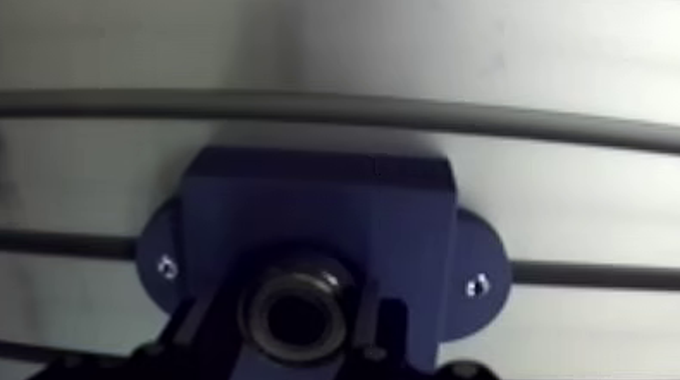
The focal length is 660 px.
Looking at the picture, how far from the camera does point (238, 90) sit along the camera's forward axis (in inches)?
7.50

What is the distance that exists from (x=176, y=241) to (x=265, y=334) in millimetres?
46

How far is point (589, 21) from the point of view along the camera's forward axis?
6.88 inches

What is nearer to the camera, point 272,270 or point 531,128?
point 272,270

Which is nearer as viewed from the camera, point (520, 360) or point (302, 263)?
point (302, 263)

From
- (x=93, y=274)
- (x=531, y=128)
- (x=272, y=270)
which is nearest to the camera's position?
(x=272, y=270)

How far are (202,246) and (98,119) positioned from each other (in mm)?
55

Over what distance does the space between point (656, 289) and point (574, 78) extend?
0.083m

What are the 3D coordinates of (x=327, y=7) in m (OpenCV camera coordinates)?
(-0.004, -0.051, 0.180)

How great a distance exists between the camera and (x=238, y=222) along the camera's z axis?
179 millimetres

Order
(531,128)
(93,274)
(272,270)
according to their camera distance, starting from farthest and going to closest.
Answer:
(93,274) > (531,128) > (272,270)

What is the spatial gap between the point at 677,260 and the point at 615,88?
66 mm

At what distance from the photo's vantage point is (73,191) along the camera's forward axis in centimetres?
20.7

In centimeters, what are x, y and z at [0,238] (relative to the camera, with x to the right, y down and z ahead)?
(-12.7, 1.5, 22.2)

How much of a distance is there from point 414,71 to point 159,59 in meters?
0.075

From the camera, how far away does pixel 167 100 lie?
0.198 m

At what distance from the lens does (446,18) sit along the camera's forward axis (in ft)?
0.585

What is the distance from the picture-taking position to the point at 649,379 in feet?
0.727

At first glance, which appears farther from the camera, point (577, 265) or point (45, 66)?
point (577, 265)

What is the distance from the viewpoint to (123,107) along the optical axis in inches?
7.87

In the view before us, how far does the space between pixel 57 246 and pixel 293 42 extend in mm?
112

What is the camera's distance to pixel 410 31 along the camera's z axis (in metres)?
0.180

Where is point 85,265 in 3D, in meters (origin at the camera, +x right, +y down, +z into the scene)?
(-0.089, 0.025, 0.217)
